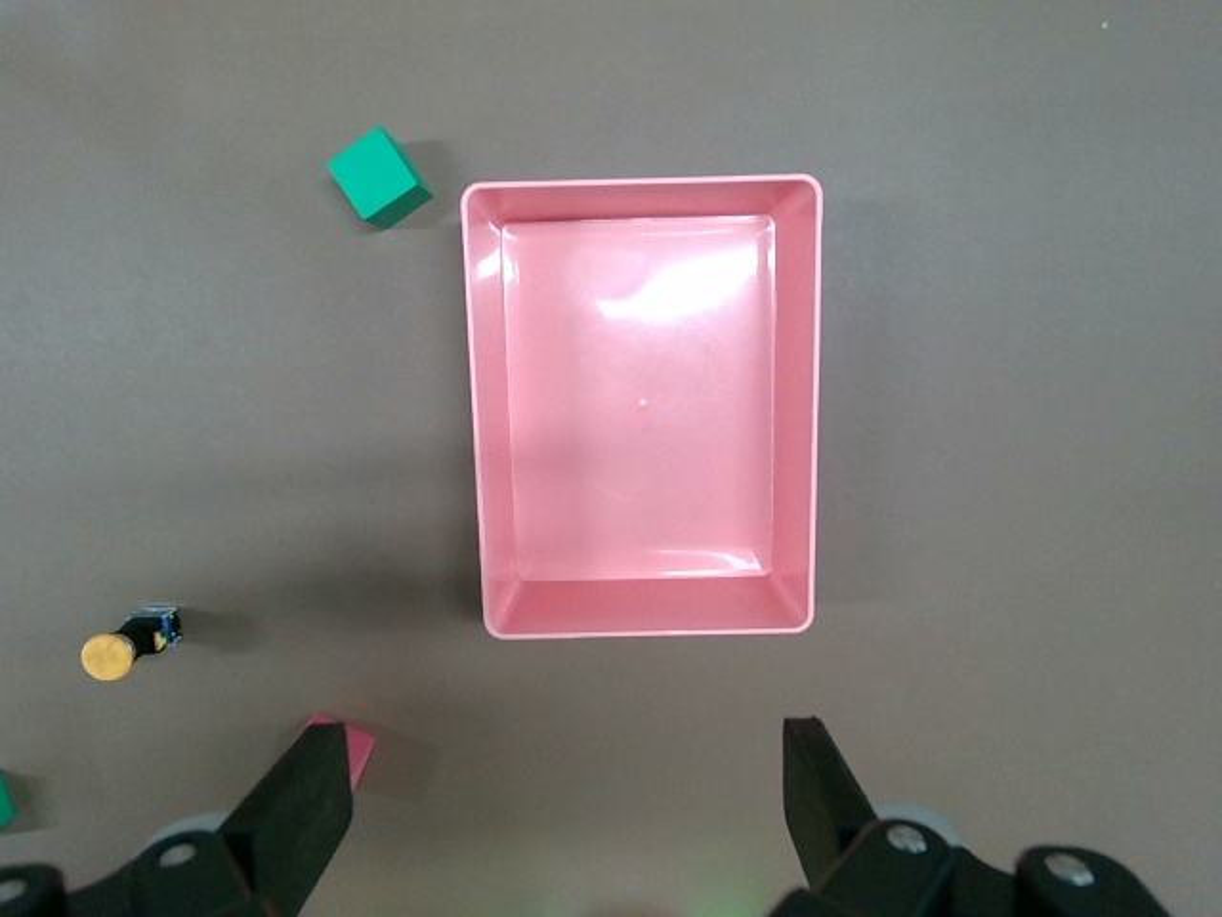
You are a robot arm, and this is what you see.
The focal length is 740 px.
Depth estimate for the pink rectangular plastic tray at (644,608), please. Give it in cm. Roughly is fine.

That's 58 centimetres.

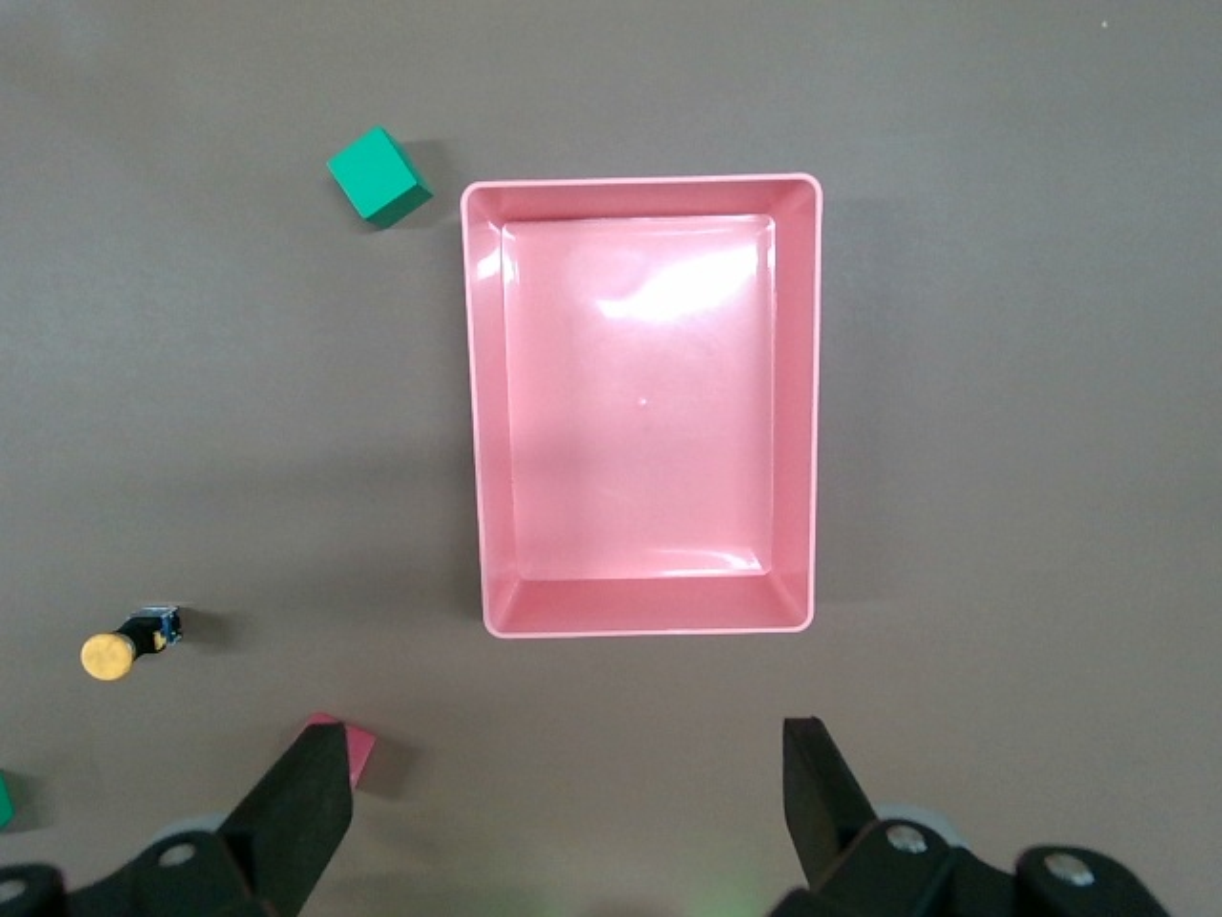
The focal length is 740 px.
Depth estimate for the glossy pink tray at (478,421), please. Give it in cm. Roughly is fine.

That's 53 centimetres.

